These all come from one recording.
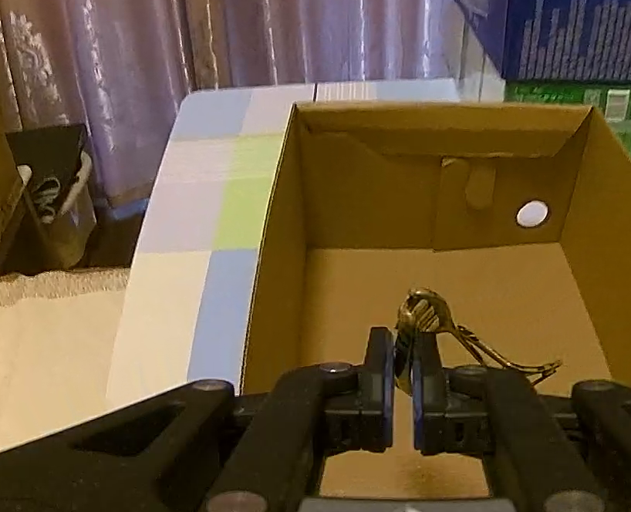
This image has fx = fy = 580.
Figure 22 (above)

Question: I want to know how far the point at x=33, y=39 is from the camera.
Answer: Its depth is about 136.9 cm.

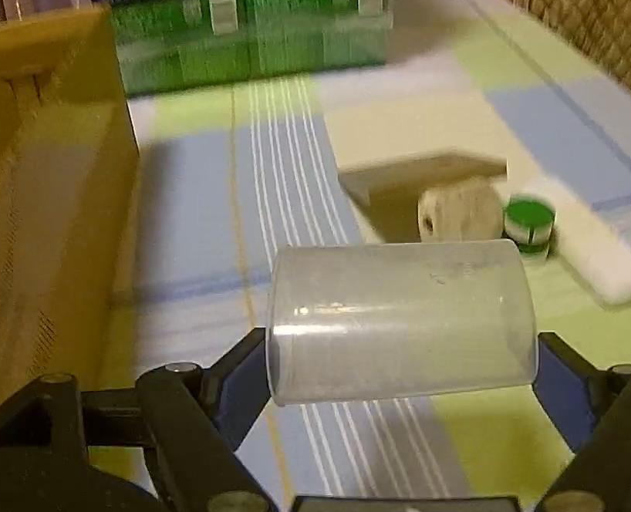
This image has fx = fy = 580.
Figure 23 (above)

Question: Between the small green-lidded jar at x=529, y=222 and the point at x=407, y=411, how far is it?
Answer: Estimated: 13.1 cm.

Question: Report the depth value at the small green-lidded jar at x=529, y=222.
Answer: Close to 31.3 cm.

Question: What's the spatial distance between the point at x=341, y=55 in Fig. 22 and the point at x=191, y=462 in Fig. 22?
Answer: Looks like 149.9 cm.

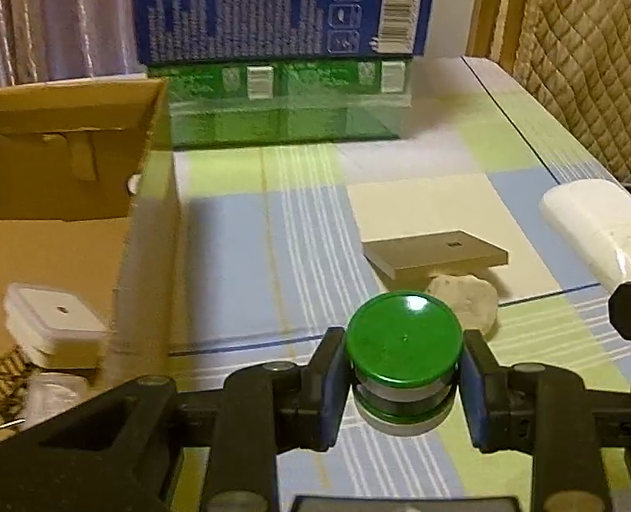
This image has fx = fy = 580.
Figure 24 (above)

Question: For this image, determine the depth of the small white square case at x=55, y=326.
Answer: Maybe 32.6 cm.

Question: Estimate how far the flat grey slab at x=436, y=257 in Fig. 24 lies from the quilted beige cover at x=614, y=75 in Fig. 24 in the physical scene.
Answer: That's roughly 57.7 cm.

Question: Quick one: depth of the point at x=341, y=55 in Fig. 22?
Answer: Maybe 146.7 cm.

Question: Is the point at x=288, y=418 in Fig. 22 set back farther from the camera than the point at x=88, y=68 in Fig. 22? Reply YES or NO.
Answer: NO

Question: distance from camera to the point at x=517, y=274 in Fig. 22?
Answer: I'd estimate 41.6 cm.

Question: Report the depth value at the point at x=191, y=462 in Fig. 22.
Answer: I'd estimate 7.9 cm.

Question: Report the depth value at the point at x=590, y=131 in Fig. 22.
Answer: Approximately 35.9 cm.

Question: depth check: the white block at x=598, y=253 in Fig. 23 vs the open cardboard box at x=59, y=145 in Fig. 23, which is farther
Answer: Looks like the white block.

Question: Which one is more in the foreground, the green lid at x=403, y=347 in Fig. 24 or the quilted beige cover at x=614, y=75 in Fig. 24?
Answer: That would be the green lid.

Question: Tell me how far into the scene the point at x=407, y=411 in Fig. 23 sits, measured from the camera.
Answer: 26.6 cm.

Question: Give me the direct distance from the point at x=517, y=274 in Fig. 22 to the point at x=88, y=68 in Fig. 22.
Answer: 139.0 cm or so.

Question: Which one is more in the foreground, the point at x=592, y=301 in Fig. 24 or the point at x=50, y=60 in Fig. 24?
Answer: Closer: the point at x=592, y=301 in Fig. 24

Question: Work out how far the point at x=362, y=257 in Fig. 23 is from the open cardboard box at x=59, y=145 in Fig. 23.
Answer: Best guess: 18.5 cm.

